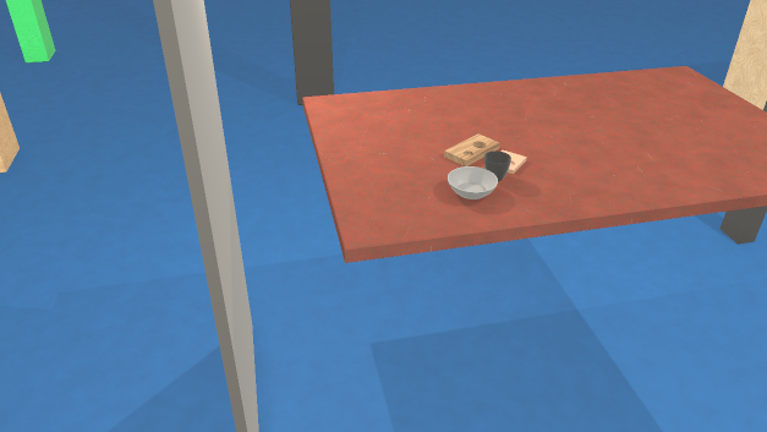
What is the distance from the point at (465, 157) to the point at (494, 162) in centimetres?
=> 6.3
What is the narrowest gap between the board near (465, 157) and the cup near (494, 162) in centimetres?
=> 4.4
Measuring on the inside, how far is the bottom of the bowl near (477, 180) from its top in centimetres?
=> 2.5
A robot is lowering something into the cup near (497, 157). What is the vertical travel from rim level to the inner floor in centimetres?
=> 4.2
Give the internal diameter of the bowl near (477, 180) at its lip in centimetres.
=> 8.8
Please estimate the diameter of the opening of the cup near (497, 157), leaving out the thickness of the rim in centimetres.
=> 4.8
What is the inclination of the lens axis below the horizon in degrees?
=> 35
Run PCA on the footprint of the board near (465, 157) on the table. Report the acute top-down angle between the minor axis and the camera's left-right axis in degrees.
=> 46
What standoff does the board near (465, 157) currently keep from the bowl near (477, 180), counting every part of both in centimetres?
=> 4.7
